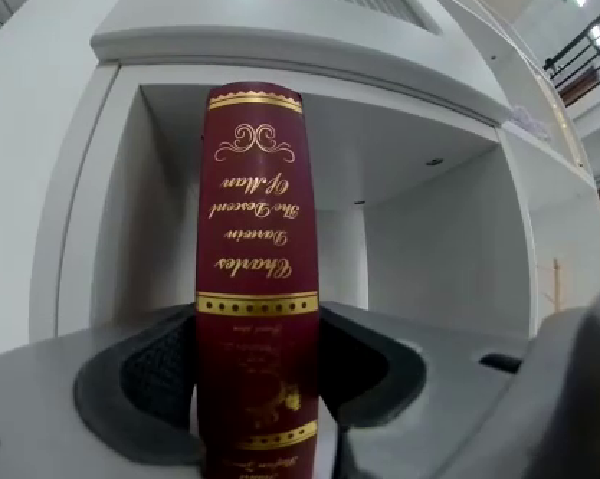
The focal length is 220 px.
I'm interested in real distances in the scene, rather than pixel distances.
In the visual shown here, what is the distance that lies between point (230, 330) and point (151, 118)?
0.115 meters

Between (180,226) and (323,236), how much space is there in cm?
21.0

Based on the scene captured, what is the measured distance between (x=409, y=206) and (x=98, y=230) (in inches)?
11.02

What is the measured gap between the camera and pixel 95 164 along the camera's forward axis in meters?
0.058

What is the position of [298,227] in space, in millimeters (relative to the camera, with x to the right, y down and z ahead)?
(-1, -5, 98)

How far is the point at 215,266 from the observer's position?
0.290 ft

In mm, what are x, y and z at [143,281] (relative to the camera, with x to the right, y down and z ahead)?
(-85, 27, 102)

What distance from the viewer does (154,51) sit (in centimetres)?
6.5

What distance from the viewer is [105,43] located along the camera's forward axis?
51 millimetres

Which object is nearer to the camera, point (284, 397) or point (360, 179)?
point (284, 397)

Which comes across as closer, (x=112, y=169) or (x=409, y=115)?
(x=112, y=169)

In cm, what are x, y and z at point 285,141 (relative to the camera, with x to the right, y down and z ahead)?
(-0.5, -4.6, 9.5)

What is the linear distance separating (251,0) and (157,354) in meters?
0.172

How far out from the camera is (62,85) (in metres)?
0.201

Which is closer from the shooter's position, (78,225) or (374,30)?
(78,225)

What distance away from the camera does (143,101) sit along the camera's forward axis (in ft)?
0.242

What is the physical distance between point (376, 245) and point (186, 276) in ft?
0.831

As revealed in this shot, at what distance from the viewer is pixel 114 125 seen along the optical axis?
61 millimetres

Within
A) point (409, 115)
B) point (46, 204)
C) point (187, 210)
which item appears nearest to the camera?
point (46, 204)

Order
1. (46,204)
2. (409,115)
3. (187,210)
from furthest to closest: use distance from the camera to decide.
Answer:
1. (187,210)
2. (409,115)
3. (46,204)

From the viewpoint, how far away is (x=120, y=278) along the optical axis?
76mm

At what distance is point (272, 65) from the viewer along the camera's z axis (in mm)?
87

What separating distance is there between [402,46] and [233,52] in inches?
3.84
